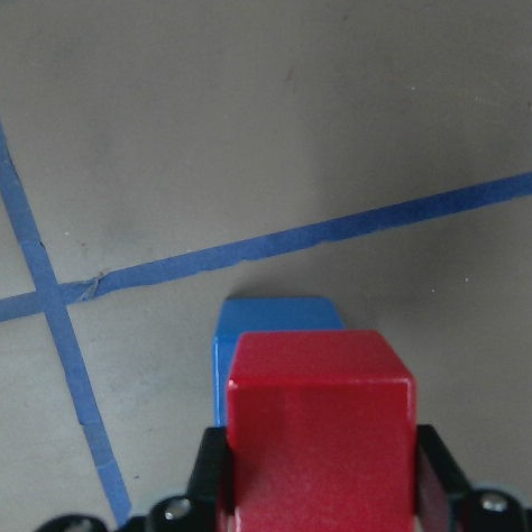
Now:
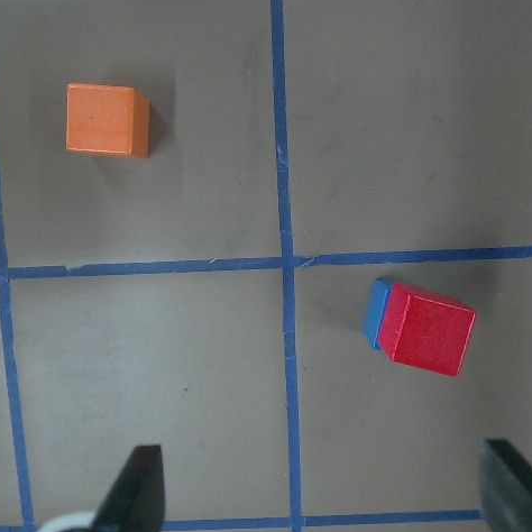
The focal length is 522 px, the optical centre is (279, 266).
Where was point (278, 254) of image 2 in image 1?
[29, 286]
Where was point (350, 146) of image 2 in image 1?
[110, 43]
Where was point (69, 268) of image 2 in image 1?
out of view
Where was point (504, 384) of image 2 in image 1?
[504, 435]
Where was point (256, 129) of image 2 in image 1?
out of view
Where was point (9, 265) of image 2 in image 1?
out of view
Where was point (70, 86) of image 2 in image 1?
out of view
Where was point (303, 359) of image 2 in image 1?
[131, 463]
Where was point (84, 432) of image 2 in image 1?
out of view
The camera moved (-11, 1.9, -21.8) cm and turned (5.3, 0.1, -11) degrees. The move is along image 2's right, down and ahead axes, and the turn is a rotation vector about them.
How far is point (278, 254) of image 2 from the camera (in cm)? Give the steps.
Match in image 1: (29, 286)
Lens distortion: small
Corrected for the turn = (29, 286) rotated by (-5.3, -0.1, 11) degrees = (23, 286)
Shift in x = 23 − 278 = -255 px
Pixels from centre = 23 − 279 = -256 px
Depth = (focal length × move right − pixels from centre × move ahead) ÷ shift = (522 × (-11) − (-256) × (-21.8)) ÷ (-255) = (-5742 − 5580.8) ÷ (-255) = -11322.8 ÷ (-255) = 44.4 cm
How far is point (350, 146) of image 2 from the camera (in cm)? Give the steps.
Match in image 1: (110, 43)
Lens distortion: small
Corrected for the turn = (110, 43) rotated by (-5.3, -0.1, 11) degrees = (155, 71)
Shift in x = 155 − 350 = -195 px
Pixels from centre = 155 − 279 = -124 px
Depth = (focal length × move right − pixels from centre × move ahead) ÷ shift = (522 × (-11) − (-124) × (-21.8)) ÷ (-195) = (-5742 − 2703.2) ÷ (-195) = -8445.2 ÷ (-195) = 43.3 cm
